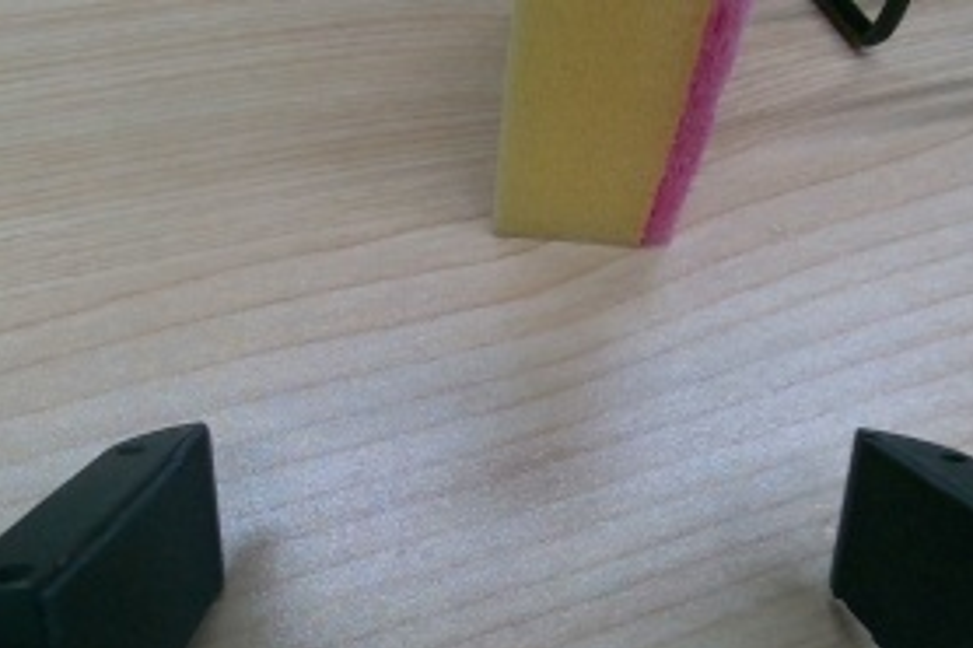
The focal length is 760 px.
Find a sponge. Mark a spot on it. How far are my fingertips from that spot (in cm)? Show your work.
Where the fingertips would meet: at (520, 471), depth ≈ 11.4 cm
Sponge: at (617, 61), depth ≈ 10.1 cm
Ahead = object depth − fingertip depth = 10.1 − 11.4 = -1.3 cm
Right of the fingertips ≈ 1.2 cm
Down from the fingertips ≈ -5.6 cm
Total distance = √(ahead² + right² + down²) = √((-1.3)² + 1.2² + (-5.6)²) = 5.9 cm
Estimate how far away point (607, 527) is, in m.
0.108
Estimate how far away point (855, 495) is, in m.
0.087
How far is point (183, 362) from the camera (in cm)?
12.0
